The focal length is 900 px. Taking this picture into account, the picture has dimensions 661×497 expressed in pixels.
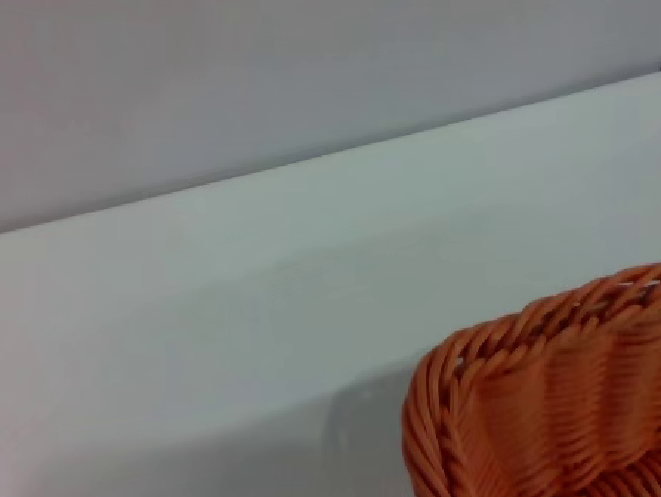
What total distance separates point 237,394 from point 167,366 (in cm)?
3.2

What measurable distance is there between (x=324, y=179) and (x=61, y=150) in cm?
11.6

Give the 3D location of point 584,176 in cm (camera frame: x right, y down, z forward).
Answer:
(12.1, -3.4, 42.9)

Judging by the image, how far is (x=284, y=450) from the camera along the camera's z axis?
349 millimetres

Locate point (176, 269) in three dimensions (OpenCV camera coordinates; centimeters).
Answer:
(-6.6, 0.9, 39.0)

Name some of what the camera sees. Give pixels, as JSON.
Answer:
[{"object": "orange basket", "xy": [621, 435]}]

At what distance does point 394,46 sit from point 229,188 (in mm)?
97

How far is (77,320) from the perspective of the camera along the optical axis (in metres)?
0.379

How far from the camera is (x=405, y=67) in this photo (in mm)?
417

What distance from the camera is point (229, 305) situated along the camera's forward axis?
38.2 cm

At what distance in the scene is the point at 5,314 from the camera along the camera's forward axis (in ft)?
1.247

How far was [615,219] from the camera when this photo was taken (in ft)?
1.363

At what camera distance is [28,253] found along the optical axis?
0.398 metres

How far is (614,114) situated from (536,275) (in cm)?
11.4

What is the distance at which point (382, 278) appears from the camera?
389 mm
